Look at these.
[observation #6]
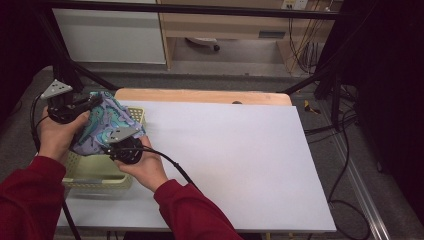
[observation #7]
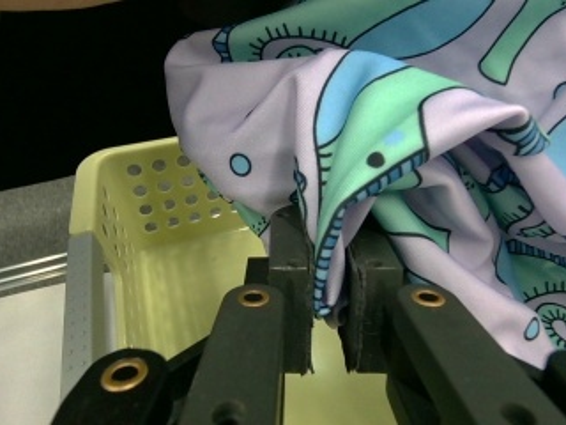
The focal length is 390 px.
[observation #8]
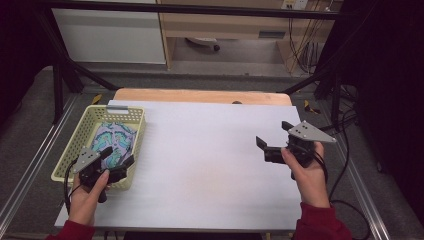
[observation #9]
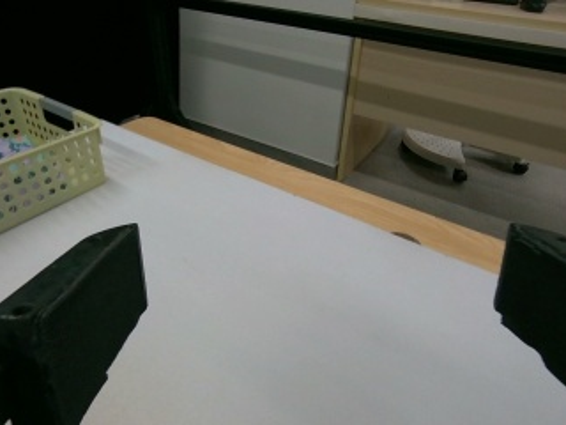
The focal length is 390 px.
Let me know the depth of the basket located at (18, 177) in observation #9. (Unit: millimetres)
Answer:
418
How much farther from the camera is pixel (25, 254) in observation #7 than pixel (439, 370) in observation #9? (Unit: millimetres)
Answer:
804
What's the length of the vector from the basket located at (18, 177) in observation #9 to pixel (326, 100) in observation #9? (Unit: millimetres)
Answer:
1266
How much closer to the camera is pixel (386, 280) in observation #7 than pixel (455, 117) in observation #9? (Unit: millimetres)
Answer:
1256
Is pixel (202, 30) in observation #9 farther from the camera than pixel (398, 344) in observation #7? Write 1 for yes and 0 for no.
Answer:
1
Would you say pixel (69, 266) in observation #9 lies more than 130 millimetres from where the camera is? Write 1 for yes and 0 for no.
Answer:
0
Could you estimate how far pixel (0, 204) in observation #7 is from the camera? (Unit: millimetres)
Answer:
1251
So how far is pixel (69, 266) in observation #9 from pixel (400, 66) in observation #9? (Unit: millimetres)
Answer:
1451
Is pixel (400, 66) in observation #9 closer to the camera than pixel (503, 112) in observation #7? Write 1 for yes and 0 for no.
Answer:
0
